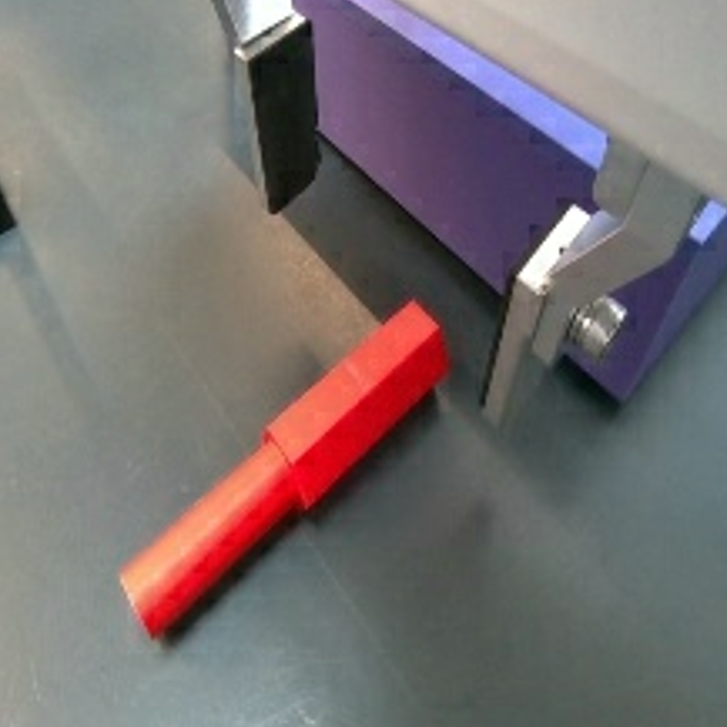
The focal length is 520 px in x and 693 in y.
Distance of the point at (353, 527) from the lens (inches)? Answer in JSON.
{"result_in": 5.8}
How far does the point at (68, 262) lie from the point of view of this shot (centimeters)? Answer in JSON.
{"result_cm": 19.8}
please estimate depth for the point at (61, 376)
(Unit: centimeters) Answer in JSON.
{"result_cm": 17.2}
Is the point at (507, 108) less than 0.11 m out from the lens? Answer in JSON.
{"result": false}
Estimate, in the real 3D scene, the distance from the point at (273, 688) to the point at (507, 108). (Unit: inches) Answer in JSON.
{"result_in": 5.3}
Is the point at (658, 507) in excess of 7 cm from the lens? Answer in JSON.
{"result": true}
